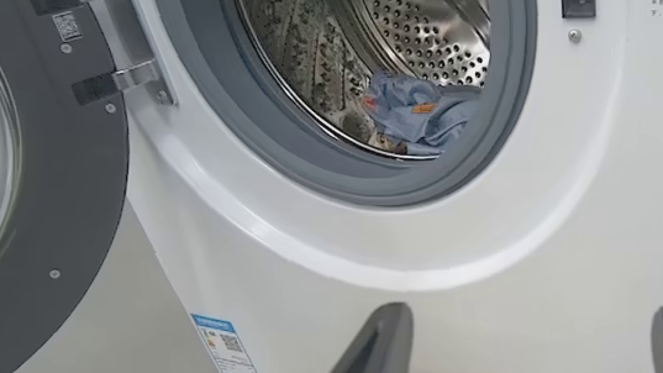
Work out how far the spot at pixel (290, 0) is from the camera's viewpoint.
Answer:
Around 28.2 in
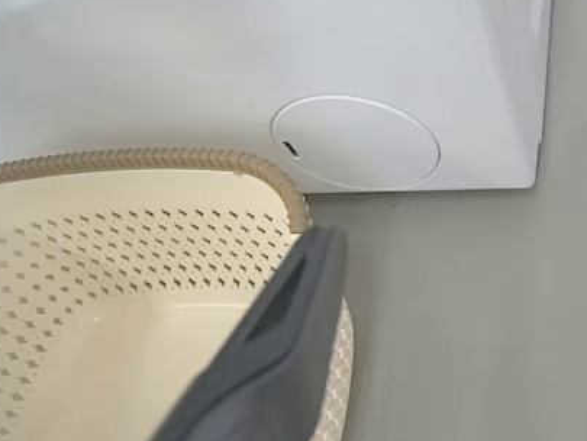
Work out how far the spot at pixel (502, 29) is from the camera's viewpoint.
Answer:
Around 12.6 in
